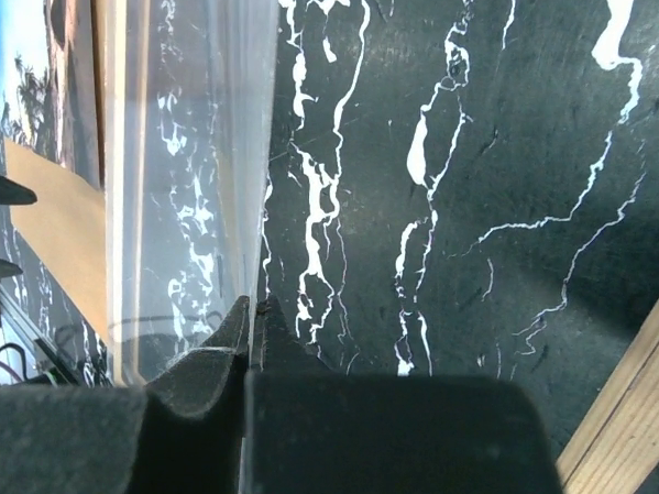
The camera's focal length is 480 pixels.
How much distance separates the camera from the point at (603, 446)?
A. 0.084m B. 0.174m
B
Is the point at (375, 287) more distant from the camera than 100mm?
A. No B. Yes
B
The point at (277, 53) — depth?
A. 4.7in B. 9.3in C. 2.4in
B
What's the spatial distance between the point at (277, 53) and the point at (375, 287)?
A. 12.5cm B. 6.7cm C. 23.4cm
A
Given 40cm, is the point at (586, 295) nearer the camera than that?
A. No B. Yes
B
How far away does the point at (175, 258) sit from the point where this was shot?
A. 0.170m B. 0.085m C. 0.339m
C
